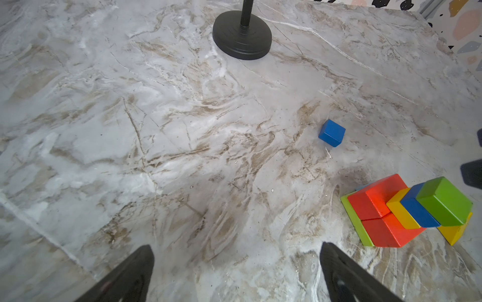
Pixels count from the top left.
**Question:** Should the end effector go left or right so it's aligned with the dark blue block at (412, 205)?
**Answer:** Right

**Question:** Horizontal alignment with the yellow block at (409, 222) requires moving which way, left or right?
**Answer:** Right

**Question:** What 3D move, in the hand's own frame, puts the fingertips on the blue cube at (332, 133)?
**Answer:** 5.7 inches right / 0.2 inches up / 7.2 inches forward

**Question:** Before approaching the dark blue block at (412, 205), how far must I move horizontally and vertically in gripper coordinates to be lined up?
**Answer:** 6.9 inches right / 1.0 inches down

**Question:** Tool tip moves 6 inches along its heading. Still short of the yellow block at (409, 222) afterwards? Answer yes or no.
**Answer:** No

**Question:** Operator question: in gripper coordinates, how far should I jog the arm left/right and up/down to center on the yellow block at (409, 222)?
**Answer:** 7.1 inches right / 1.8 inches down

